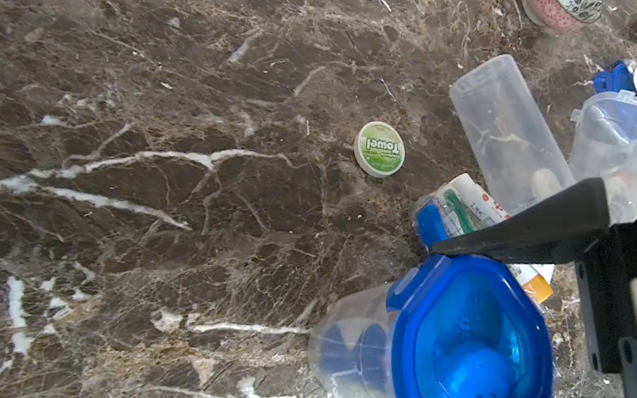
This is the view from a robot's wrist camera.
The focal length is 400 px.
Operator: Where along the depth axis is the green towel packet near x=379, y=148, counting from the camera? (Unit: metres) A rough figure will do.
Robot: 0.34
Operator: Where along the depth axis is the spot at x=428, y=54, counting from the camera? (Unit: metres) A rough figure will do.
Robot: 0.40
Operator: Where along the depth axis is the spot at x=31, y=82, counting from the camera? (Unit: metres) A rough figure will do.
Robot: 0.28
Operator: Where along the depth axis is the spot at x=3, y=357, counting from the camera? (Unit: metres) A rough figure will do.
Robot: 0.24
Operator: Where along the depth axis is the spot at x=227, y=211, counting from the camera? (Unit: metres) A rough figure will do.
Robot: 0.30
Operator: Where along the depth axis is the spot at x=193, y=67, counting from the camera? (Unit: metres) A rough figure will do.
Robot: 0.32
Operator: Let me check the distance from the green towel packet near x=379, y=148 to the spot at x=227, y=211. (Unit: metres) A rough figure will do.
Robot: 0.13
